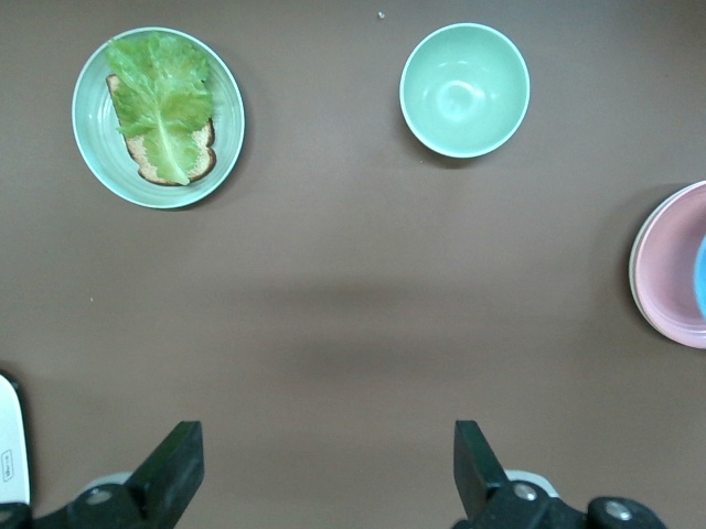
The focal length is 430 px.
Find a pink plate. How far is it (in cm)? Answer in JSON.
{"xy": [672, 265], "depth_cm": 49.7}
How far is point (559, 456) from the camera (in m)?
0.544
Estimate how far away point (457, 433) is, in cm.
14.3
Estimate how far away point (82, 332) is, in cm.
54.5
